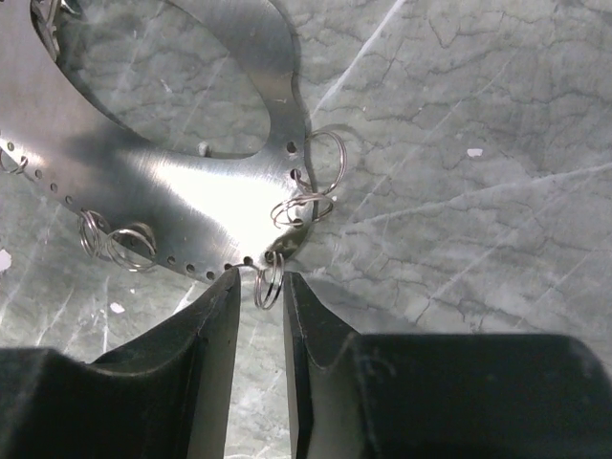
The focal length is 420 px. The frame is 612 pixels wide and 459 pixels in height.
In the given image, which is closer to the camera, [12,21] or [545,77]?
[545,77]

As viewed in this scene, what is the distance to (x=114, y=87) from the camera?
6.64 inches

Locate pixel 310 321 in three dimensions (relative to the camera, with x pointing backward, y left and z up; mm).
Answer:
(-92, -1, -20)

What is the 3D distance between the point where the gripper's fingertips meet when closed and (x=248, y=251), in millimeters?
22

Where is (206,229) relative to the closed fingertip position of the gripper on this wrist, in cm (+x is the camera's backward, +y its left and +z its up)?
(-2.2, 2.6, 1.8)

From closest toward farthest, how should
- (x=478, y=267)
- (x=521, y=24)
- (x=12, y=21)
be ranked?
(x=521, y=24), (x=478, y=267), (x=12, y=21)

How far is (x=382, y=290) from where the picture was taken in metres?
0.156

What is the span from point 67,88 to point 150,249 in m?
0.077

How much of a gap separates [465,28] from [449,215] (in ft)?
0.190

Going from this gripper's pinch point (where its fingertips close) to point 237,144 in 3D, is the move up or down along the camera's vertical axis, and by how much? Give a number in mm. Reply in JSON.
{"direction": "up", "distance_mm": 51}

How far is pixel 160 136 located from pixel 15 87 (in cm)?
7.0

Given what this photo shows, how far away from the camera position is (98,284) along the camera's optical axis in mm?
199

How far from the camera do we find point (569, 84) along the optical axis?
0.123 m

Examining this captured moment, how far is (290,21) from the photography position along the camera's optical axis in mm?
141

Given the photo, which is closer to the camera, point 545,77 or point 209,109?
point 545,77

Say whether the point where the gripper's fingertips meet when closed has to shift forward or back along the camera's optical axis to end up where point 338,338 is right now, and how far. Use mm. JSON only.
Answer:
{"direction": "back", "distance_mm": 66}

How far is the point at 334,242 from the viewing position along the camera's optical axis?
15.6 cm

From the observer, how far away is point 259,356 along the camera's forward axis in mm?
179

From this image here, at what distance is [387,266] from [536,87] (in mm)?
72

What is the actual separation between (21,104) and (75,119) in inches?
1.03

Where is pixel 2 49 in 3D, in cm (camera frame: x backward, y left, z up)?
(-16.8, 13.1, 7.8)

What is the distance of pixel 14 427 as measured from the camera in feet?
0.095

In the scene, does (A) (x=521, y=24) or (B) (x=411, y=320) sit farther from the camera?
(B) (x=411, y=320)

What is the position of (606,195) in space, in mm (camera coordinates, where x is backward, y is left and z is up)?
(-128, -88, 10)

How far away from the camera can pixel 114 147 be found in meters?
0.172

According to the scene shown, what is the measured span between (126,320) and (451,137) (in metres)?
0.167

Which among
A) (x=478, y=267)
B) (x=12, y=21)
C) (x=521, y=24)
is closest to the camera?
(x=521, y=24)
